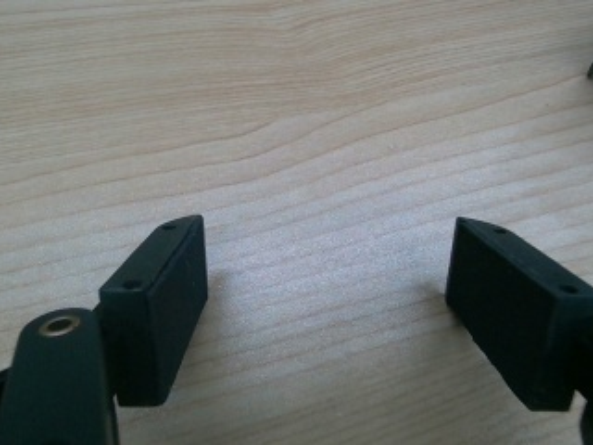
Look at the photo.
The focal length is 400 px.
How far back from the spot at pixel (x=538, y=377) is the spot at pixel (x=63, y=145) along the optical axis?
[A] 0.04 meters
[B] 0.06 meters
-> B
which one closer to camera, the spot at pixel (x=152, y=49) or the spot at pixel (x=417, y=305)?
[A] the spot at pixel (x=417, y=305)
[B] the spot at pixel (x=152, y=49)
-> A
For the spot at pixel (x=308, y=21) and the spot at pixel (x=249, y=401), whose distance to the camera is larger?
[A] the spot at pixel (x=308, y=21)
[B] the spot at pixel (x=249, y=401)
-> A
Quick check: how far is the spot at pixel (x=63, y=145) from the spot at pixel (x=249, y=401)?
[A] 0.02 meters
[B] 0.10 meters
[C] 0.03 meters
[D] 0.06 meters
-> B
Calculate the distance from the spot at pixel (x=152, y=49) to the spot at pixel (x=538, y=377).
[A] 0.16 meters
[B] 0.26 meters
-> A
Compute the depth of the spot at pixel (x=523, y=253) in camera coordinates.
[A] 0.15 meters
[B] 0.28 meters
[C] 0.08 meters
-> C
